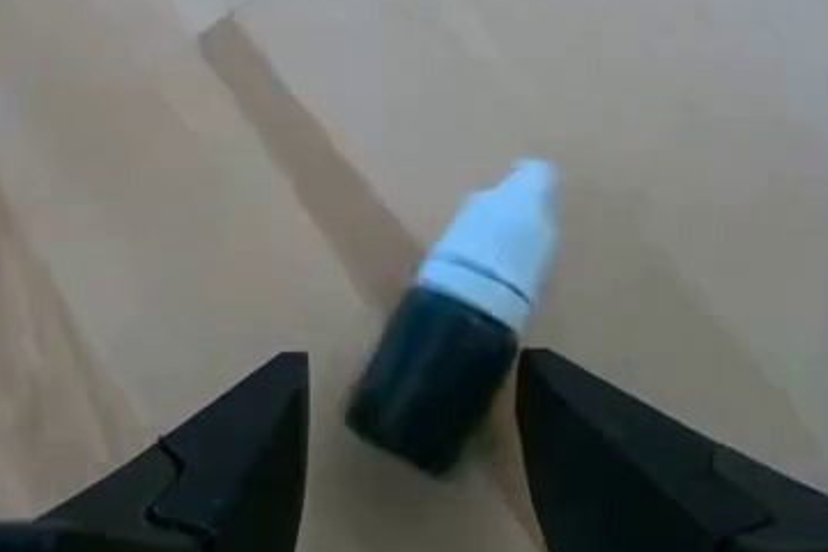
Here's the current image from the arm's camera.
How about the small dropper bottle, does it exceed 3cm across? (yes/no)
No
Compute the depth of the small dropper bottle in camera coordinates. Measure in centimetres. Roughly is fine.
10
